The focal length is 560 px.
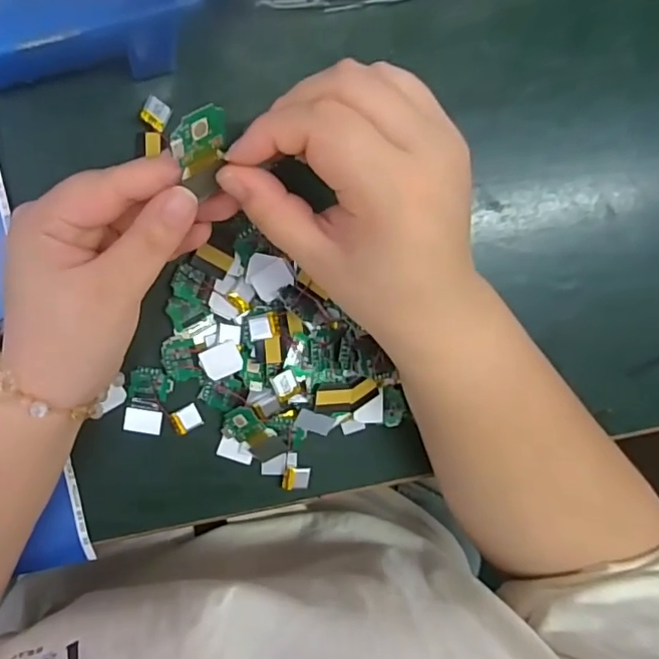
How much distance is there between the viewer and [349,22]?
1.080 feet

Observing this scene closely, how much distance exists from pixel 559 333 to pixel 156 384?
0.247 metres

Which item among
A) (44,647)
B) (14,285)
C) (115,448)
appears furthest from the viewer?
(115,448)

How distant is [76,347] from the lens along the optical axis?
21.8 centimetres

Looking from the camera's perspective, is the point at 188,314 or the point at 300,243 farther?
the point at 188,314

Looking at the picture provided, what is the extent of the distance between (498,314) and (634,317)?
0.531 ft

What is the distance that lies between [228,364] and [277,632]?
0.136m

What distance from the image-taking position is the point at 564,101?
0.371 m

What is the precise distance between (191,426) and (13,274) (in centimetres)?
14.1

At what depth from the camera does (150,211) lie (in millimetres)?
218

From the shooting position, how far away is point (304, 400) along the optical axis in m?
0.332

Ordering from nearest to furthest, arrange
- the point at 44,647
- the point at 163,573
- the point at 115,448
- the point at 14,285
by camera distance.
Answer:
the point at 14,285
the point at 44,647
the point at 115,448
the point at 163,573

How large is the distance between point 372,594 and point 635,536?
0.486 ft

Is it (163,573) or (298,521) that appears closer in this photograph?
(163,573)

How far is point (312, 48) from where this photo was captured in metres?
0.328

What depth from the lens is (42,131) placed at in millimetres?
278

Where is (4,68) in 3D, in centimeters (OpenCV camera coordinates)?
(-16.9, -13.5, 26.4)

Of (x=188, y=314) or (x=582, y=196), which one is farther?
(x=582, y=196)

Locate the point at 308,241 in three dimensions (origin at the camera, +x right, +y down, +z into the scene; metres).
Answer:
(-0.012, -0.035, 0.235)

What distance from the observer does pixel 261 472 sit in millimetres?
336

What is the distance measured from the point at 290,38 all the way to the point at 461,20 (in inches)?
4.17

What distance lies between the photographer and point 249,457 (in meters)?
0.333

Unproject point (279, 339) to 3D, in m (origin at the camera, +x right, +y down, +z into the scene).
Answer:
(-0.032, 0.006, 0.313)
